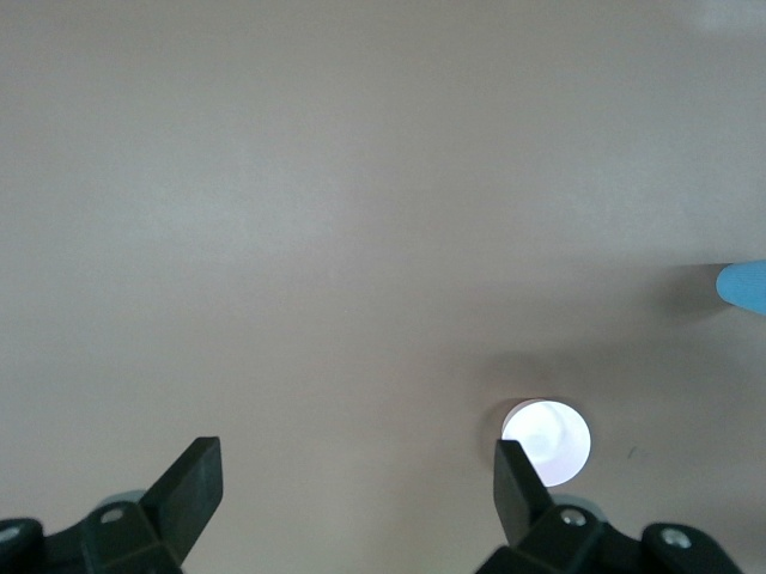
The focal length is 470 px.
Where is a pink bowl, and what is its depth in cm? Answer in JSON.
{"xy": [546, 441], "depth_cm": 66.1}
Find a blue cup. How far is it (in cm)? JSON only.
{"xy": [746, 286], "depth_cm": 56.6}
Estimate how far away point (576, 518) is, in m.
0.10
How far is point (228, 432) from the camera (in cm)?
66.1
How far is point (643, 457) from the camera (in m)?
0.66
